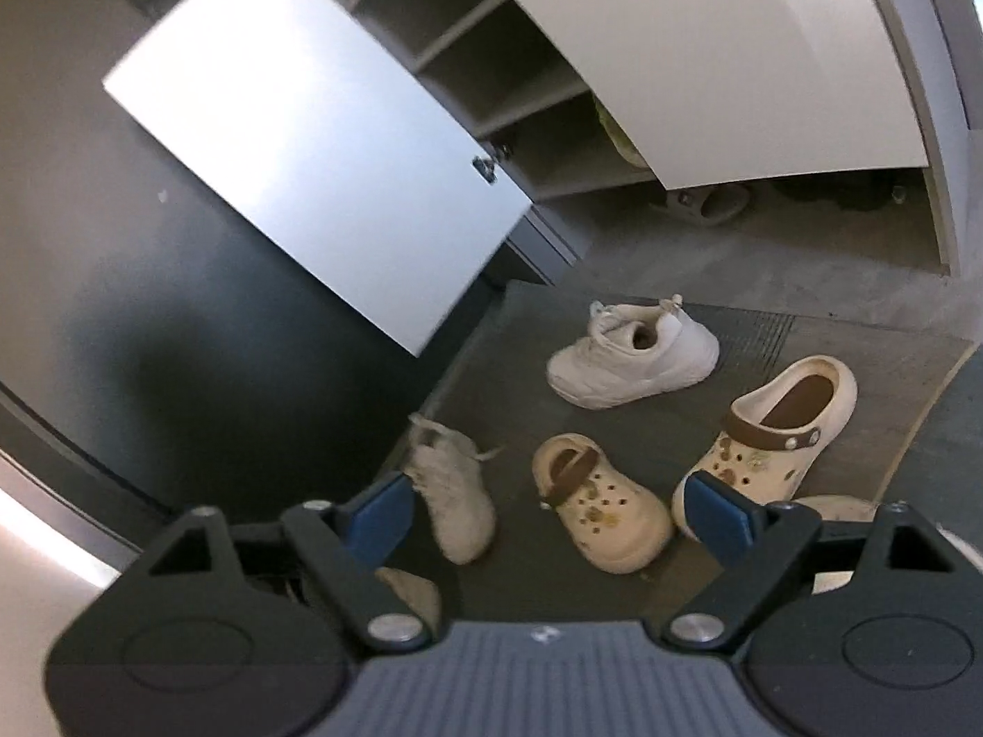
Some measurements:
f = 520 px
Verify: width of the chunky white sneaker at column 634, row 350 > 6 cm? Yes or no?
Answer: yes
Work out how far the chunky white sneaker at column 634, row 350 is from the camera's viewpoint. Reply in plain English.
Answer: Roughly 69.8 cm from the viewpoint.
